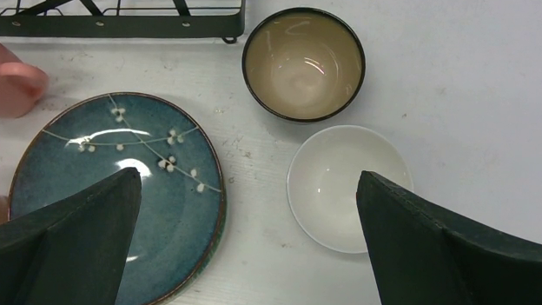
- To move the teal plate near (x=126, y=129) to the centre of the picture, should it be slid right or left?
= right
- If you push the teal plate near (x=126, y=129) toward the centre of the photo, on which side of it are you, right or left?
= left
